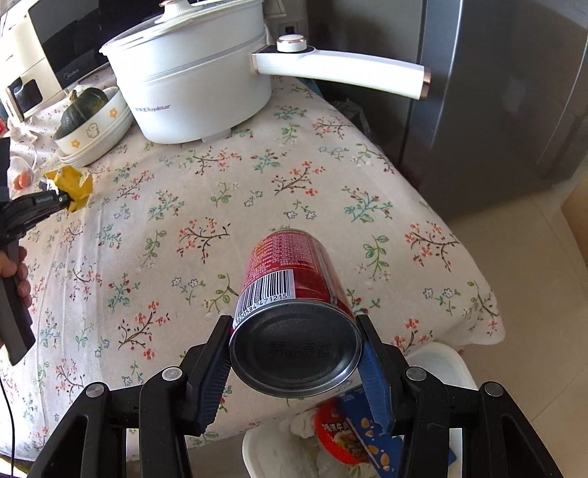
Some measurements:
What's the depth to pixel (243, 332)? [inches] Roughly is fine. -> 4 inches.
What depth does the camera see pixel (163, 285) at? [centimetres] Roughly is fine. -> 20 centimetres.
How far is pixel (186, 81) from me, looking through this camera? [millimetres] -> 233 millimetres.
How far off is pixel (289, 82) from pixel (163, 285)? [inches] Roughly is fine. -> 14 inches.
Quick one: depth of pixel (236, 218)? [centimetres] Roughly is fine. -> 23 centimetres.
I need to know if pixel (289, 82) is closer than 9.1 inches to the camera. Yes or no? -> No.
